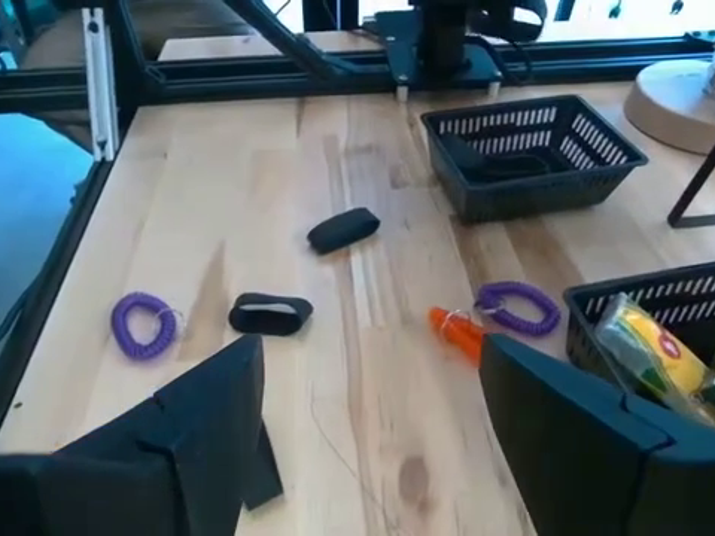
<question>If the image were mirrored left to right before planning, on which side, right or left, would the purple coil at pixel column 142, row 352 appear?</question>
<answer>right</answer>
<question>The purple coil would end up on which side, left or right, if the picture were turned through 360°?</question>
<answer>left</answer>
